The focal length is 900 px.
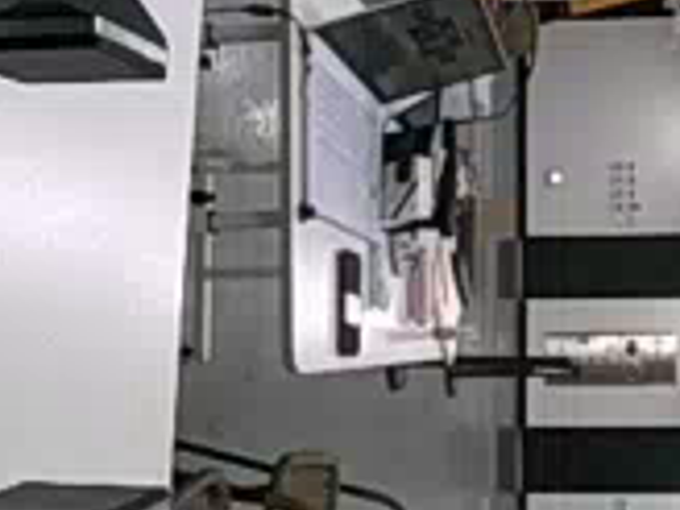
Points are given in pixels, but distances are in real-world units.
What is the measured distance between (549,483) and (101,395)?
8.343 metres

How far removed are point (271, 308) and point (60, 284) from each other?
2689 mm

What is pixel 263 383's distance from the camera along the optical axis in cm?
325.8

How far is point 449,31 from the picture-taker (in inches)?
51.19

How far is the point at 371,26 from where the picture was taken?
1.260 metres

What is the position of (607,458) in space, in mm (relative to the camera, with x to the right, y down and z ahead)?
(2528, 1940, 8219)

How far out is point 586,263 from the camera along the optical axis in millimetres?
8147

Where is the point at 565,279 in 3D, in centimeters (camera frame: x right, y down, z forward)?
(210.4, 22.9, 818.3)

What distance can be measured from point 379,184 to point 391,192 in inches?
1.06

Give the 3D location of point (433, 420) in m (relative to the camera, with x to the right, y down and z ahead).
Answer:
(0.622, 1.084, 5.882)

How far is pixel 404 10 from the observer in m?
1.226

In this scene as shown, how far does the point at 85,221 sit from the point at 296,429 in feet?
10.017

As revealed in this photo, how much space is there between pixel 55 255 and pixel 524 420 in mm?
8242

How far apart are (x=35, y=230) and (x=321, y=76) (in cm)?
79.0

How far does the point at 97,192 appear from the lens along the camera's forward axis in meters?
0.569

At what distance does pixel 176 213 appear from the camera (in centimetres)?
64.9

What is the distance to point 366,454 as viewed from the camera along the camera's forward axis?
437.9 cm

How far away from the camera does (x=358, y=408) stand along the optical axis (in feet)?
14.149
